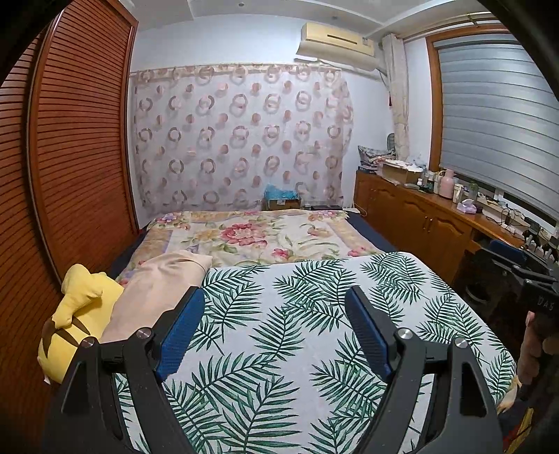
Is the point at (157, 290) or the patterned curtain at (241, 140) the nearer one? the point at (157, 290)
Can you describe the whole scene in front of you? I'm looking across a bedroom with a palm-leaf patterned sheet spread in front of me and floral bedding beyond it, with a beige pillow-like item and a yellow plush toy on the left. A patterned curtain hangs at the back near a wall-mounted air conditioner, with tall reddish-brown slatted doors on the left. On the right, a long wooden cabinet holding various items runs beneath a window with grey blinds, and part of a person's hand shows at the edge.
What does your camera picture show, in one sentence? It shows a bedroom with leaf-print and floral bedding, a patterned curtain at the back, slatted wooden doors on the left and a wooden cabinet along the right, with black gripper parts in the foreground.
